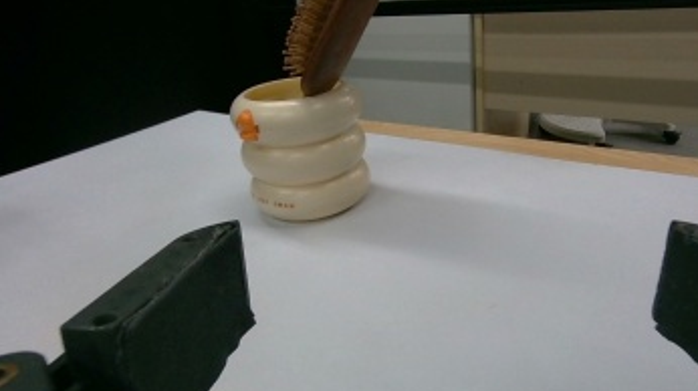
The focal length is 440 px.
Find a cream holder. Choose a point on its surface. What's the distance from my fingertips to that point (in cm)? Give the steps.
Where the fingertips would meet: pixel (444, 242), depth ≈ 11.2 cm
Cream holder: pixel (299, 132), depth ≈ 31.7 cm
Forward = object depth - fingertip depth = 31.7 - 11.2 = 20.5 cm
Right of the fingertips ≈ -8.8 cm
Down from the fingertips ≈ -6.5 cm
Straight-line distance = sqrt(forward^2 + right^2 + down^2) = sqrt(20.5^2 + (-8.8)^2 + (-6.5)^2) = 23.2 cm
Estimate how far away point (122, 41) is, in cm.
130.8
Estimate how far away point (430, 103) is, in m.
1.625
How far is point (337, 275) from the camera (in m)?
0.295
